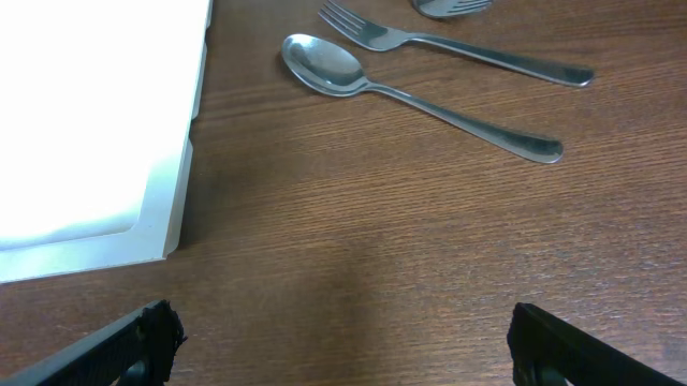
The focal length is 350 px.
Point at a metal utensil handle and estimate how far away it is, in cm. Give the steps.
Location: (571, 75)
Opposite edges: (439, 47), (590, 79)
Span in the image = sqrt((590 - 439)**2 + (79 - 47)**2) = 154 px
True span ~ 10.3 cm
Depth = focal length * true span / span in the image = 350 * 10.3 / 154 = 23.4 cm
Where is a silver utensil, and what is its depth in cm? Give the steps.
Location: (323, 64)
Opposite edges: (282, 48), (546, 162)
Span in the image = sqrt((546 - 282)**2 + (162 - 48)**2) = 288 px
True span ~ 19.5 cm
Depth = focal length * true span / span in the image = 350 * 19.5 / 288 = 23.7 cm
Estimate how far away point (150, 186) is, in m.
0.176
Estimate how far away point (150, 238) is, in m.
0.164
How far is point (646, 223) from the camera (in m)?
0.180
